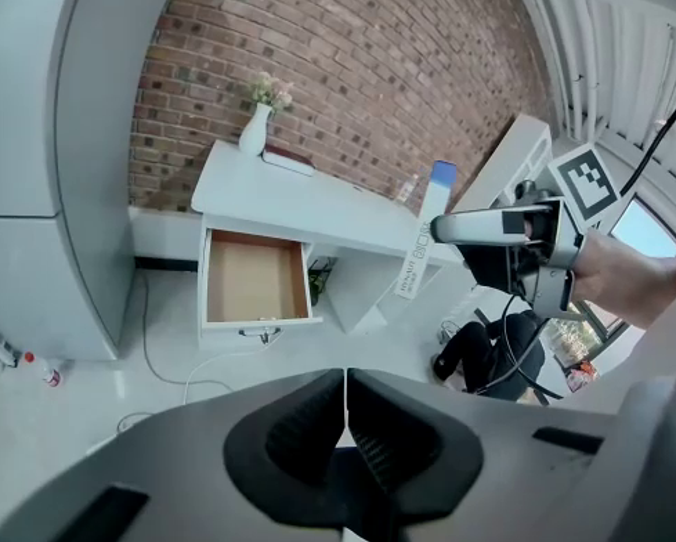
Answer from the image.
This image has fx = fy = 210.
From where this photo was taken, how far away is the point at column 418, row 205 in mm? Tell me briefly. Roughly 1668 mm.
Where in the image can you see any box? column 425, row 220
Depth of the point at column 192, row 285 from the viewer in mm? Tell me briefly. Close to 1111 mm.
